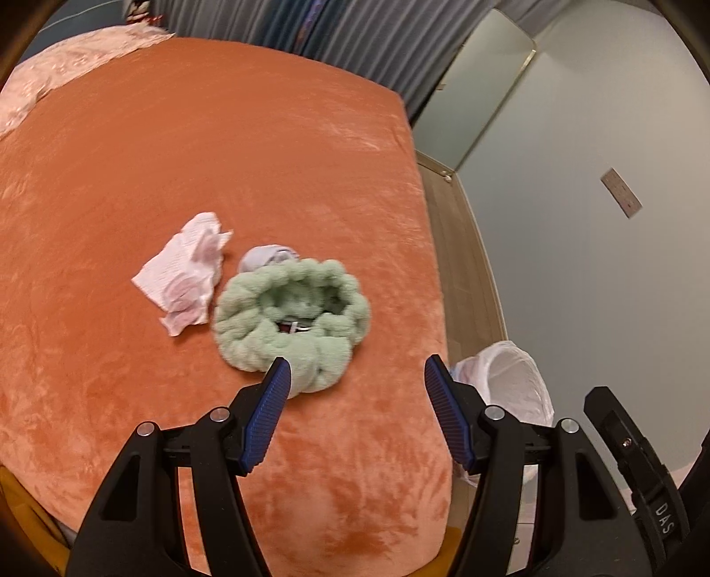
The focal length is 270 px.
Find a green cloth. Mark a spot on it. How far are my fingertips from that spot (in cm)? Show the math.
Where the fingertips would meet: pixel (355, 359), depth ≈ 13.1 cm
Green cloth: pixel (309, 289), depth ≈ 29.8 cm
Ahead = object depth - fingertip depth = 29.8 - 13.1 = 16.7 cm
Right of the fingertips ≈ -5.1 cm
Down from the fingertips ≈ -3.3 cm
Distance = √(ahead² + right² + down²) = √(16.7² + (-5.1)² + (-3.3)²) = 17.8 cm
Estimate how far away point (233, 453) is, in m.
0.06
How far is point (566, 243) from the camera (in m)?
0.95
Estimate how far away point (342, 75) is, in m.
1.00
